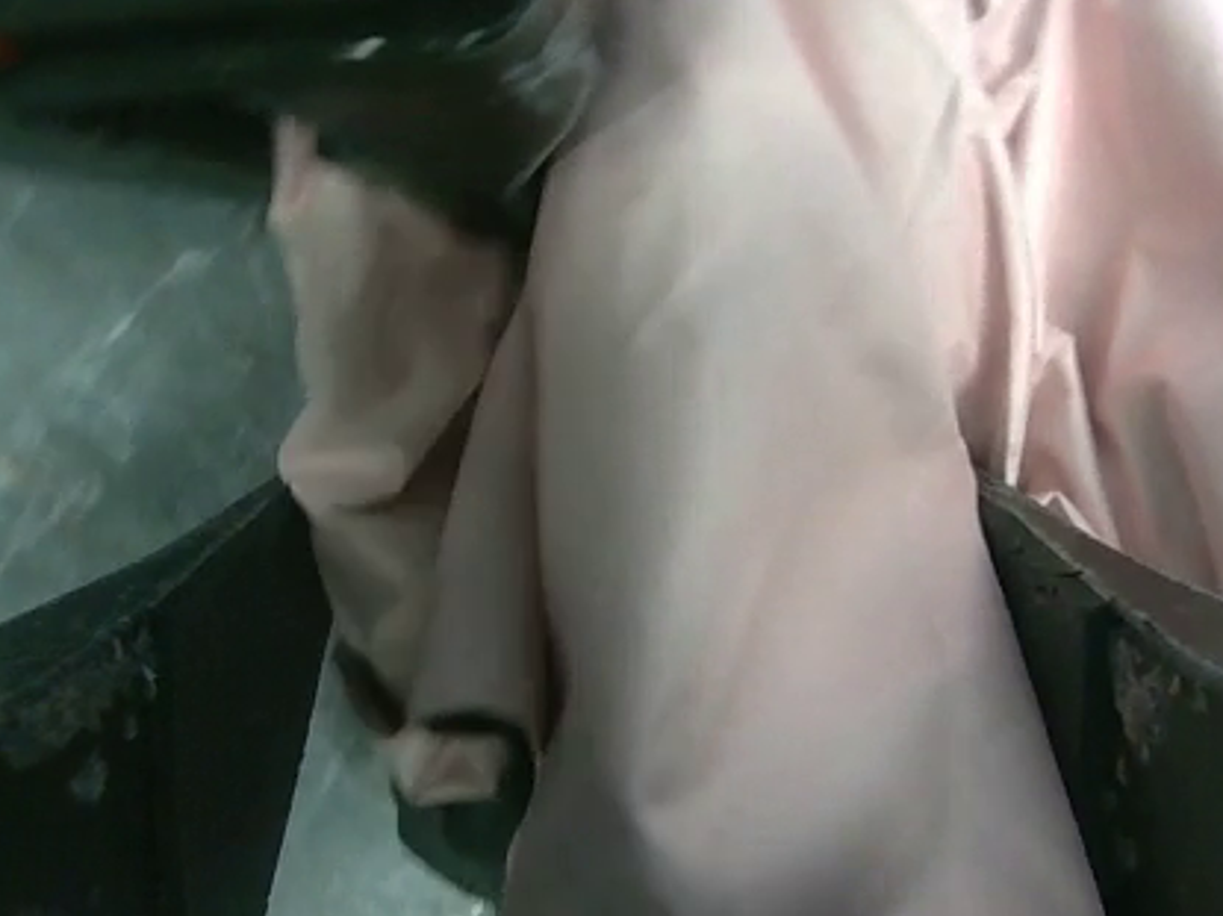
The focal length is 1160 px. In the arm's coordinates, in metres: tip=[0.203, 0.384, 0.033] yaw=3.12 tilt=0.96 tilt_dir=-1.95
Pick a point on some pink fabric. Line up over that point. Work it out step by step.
Pink fabric: at (965, 175)
Where the gripper would land: (627, 491)
Gap right in the image ≈ 0.021 m
Gap up in the image ≈ 0.037 m
Image right, in the arm's axes = (cos(yaw), sin(yaw)) = (cos(3.12), sin(3.12)) = (-1.000, 0.022)
Image up, in the arm's axes = (-sin(yaw), cos(yaw)) = (-0.022, -1.000)
Move = gap right * image right + gap up * image up = 0.021 * (-1.000, 0.022) + 0.037 * (-0.022, -1.000) = (-0.022, -0.037) m
Target = tip + move = (0.203, 0.384) + (-0.022, -0.037) = (0.181, 0.347) m
Distance to move = sqrt((-0.022)^2 + (-0.037)^2) = 0.043 m
Lined up before the move (within 0.02 m)? 0.043 >= 0.02, so no
